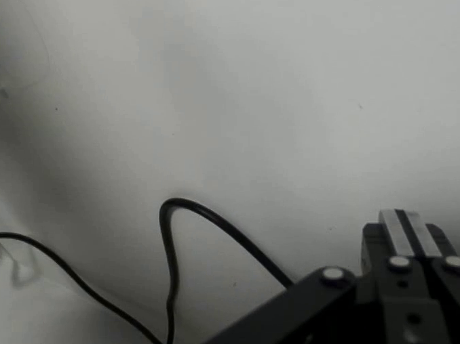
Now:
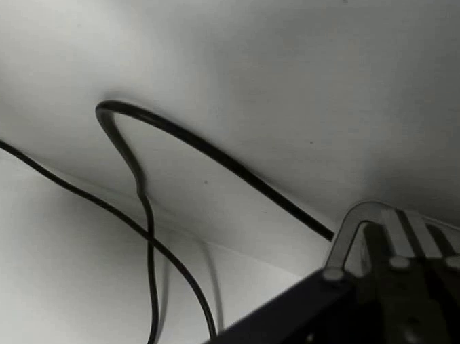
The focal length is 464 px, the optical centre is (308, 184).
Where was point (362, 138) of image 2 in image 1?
[367, 219]
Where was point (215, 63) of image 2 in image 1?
[264, 159]
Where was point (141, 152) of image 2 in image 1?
[183, 254]
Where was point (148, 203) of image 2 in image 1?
[172, 314]
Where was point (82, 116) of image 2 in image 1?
[140, 223]
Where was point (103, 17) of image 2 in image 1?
[191, 126]
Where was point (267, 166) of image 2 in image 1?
[290, 257]
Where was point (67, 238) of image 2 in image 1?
out of view
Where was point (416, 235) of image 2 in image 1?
on the gripper
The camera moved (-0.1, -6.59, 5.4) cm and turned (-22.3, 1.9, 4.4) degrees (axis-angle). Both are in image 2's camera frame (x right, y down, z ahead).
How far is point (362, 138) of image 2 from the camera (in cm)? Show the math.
Same point in image 1: (367, 219)
Lens distortion: small
Without the rotation = (367, 219) rotated by (22.3, -1.9, -4.4) degrees = (349, 29)
Disparity in y = 29 - 138 = -109 px
Pixels from centre = 29 - 184 = -155 px
Depth = (focal length * move down - pixels from centre * move ahead) / disparity = (464 * (-6.59) - (-155) * 5.4) / (-109) = (-3057.76 - (-837)) / (-109) = -2220.76 / (-109) = 20.4 cm
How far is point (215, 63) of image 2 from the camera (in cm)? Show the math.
Same point in image 1: (264, 159)
Lens distortion: small
Without the rotation = (264, 159) rotated by (22.3, -1.9, -4.4) degrees = (233, -32)
Disparity in y = -32 - 63 = -95 px
Pixels from centre = -32 - 184 = -216 px
Depth = (focal length * move down - pixels from centre * move ahead) / disparity = (464 * (-6.59) - (-216) * 5.4) / (-95) = (-3057.76 - (-1166.4)) / (-95) = -1891.36 / (-95) = 19.9 cm
